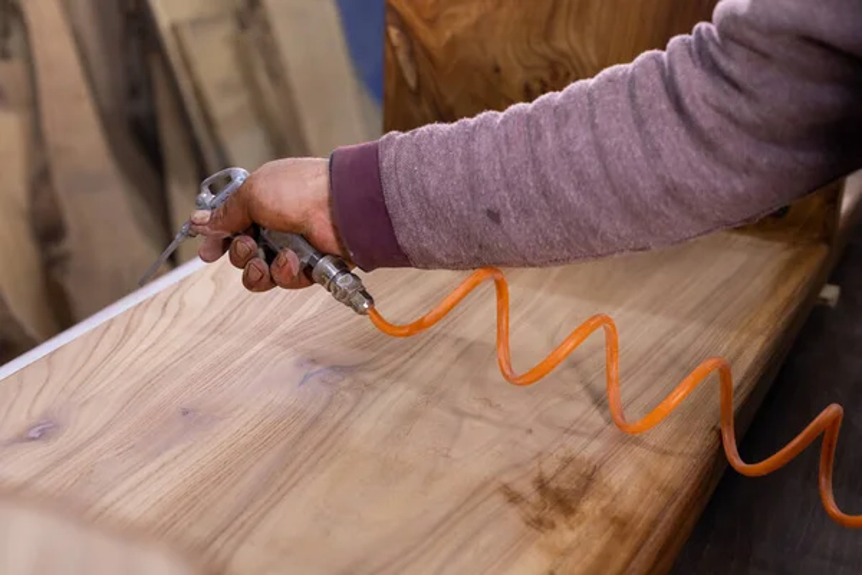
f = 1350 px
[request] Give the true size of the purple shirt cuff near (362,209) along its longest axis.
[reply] About 3.7 inches
